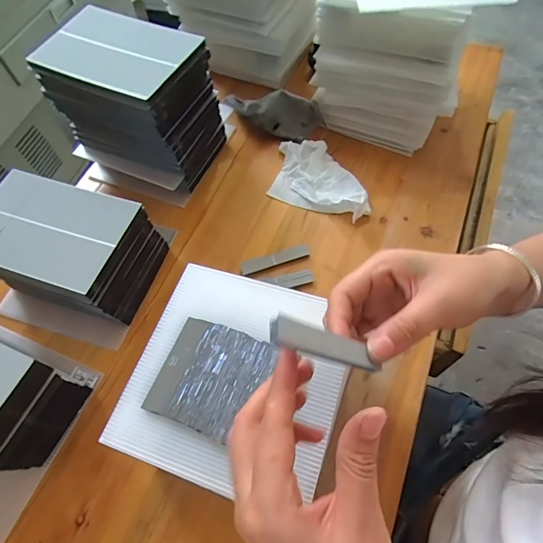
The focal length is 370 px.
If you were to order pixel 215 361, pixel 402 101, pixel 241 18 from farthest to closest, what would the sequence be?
pixel 241 18 > pixel 402 101 > pixel 215 361

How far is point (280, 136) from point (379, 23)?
177 millimetres

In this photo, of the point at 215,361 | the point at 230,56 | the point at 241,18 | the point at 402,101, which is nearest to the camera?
the point at 215,361

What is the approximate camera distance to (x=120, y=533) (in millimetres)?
322

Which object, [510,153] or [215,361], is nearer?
[215,361]

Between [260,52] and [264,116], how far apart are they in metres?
0.099

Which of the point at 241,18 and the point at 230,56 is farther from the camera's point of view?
the point at 230,56

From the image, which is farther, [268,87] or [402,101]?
[268,87]

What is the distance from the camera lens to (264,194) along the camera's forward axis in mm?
489

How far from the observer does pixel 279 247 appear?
1.488ft

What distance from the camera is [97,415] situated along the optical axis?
37.0 cm

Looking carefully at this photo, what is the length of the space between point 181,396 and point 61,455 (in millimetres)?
167

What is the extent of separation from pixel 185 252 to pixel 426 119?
1.102ft

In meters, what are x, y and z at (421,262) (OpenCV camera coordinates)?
(0.100, -0.006, 0.248)

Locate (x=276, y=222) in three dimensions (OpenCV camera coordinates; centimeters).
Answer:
(0.7, -6.1, 46.7)

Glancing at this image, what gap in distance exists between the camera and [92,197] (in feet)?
1.261

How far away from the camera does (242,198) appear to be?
19.21 inches

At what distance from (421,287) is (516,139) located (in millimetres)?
1445

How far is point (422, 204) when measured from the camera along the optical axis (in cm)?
46.2

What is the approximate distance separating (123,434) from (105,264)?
0.153m

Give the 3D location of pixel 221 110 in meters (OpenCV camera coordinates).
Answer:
(-0.068, -0.220, 0.513)

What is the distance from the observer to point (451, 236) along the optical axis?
0.438m

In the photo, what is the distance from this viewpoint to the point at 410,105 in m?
0.447
